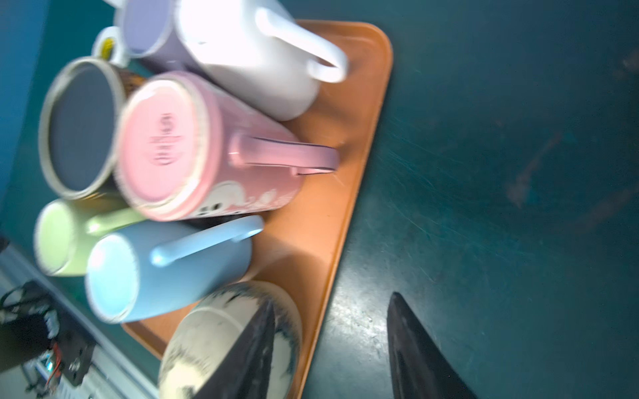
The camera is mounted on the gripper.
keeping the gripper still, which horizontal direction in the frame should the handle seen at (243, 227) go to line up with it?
right

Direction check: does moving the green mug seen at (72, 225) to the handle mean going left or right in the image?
right

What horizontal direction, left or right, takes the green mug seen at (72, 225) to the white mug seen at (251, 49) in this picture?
right

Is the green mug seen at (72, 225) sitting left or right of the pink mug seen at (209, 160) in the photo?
left

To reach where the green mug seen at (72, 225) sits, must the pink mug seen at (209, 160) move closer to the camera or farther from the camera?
farther

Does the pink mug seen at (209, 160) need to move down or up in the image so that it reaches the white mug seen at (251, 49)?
up

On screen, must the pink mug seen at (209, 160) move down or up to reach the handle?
down

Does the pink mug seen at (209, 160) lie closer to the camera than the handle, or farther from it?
closer

